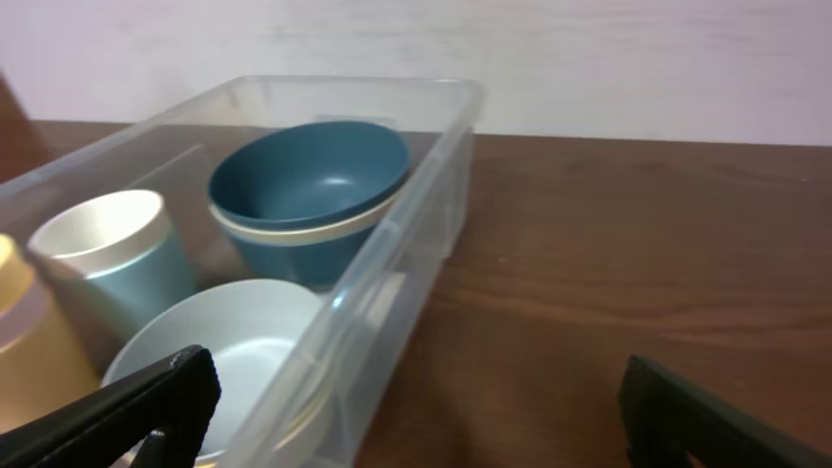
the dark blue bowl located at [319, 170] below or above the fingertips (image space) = above
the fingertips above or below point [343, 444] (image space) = above
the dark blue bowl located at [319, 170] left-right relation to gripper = left
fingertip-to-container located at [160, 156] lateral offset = left 22.4 cm
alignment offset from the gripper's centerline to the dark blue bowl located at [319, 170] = left 9.6 cm, then down 4.9 cm
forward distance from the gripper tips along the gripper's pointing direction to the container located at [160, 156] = 29.0 cm
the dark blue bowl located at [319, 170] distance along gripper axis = 33.9 cm
